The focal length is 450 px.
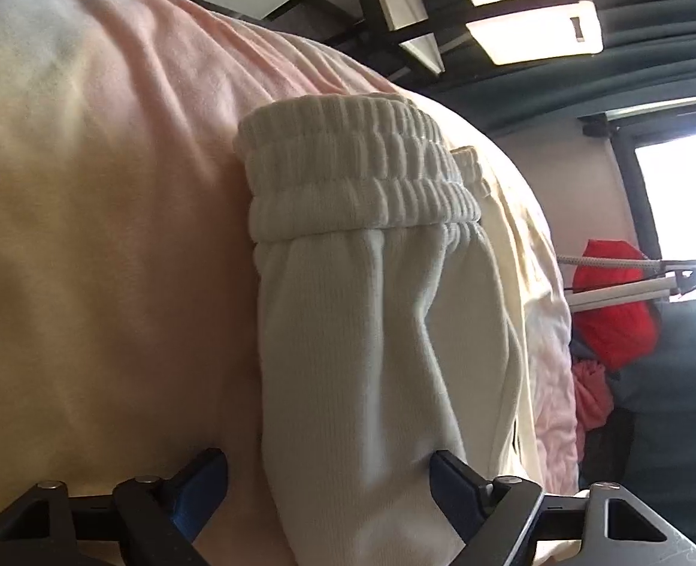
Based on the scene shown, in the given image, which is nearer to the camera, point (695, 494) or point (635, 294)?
point (635, 294)

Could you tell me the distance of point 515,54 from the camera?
120.6 cm

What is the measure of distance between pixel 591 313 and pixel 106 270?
146.9cm

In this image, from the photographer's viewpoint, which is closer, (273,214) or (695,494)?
(273,214)

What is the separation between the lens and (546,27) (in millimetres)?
1012

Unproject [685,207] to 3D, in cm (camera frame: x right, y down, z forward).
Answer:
(137.1, -36.7, 143.2)

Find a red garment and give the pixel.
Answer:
(616,313)

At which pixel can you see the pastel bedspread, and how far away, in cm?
(28,234), 9.9 cm

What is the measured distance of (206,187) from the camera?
15.0 cm

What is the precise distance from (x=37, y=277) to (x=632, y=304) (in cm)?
149.3

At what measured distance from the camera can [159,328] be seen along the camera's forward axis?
0.128 metres

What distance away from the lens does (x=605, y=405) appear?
1385 millimetres

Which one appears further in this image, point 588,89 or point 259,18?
point 588,89

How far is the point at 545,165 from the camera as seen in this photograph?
165.4 cm

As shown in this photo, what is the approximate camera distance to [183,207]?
5.58 inches

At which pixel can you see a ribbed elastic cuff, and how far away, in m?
(357, 174), 0.133 m

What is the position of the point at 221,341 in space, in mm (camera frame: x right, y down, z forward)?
(-42, 19, 144)

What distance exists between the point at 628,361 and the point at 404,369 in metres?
1.449

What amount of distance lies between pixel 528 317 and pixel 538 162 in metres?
1.428

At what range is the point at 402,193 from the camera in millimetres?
136
